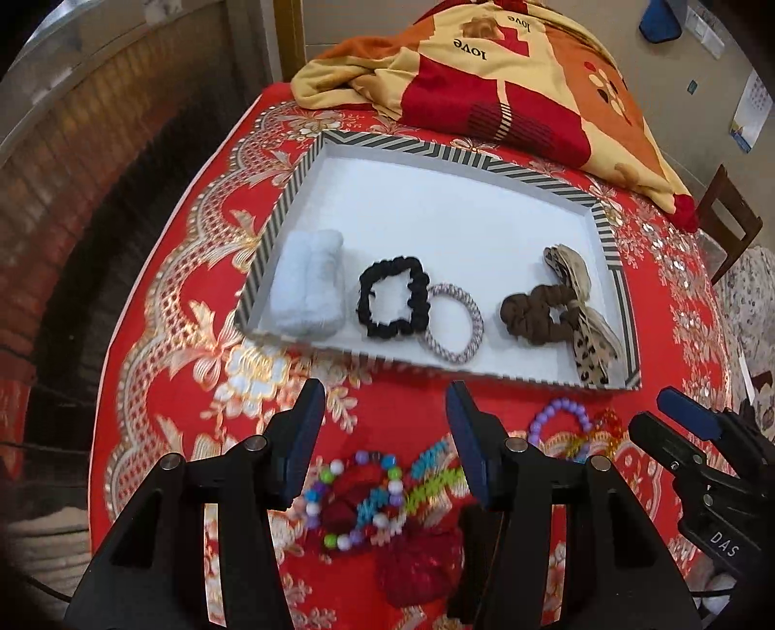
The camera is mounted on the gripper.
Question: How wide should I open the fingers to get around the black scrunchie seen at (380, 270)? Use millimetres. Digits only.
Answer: 51

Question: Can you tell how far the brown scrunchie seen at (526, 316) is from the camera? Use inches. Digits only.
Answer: 8.2

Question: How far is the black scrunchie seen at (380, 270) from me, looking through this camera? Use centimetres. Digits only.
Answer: 22.7

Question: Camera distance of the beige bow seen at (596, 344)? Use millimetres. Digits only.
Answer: 194

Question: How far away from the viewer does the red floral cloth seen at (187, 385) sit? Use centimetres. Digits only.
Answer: 19.8

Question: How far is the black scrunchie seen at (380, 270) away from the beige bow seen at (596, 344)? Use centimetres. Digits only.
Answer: 18.3

